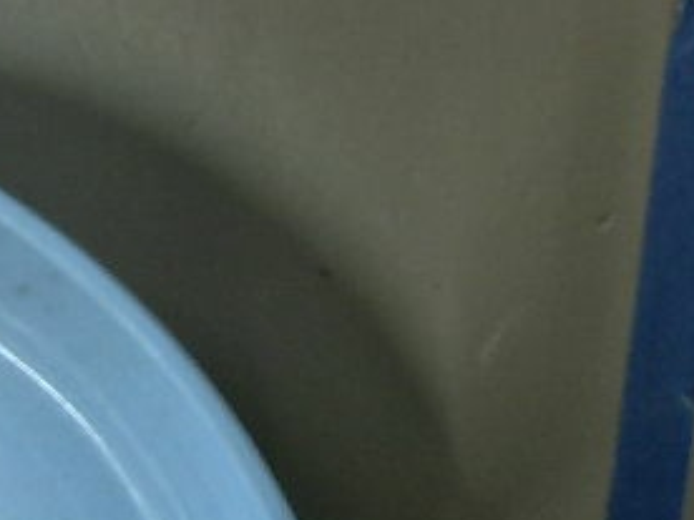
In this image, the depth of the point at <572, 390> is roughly 6.5 inches.
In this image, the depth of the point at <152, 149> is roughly 6.6 inches.
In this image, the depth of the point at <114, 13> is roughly 6.5 inches.
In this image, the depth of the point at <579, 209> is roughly 6.3 inches.
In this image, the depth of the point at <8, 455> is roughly 6.8 inches.
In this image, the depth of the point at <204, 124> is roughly 6.5 inches.
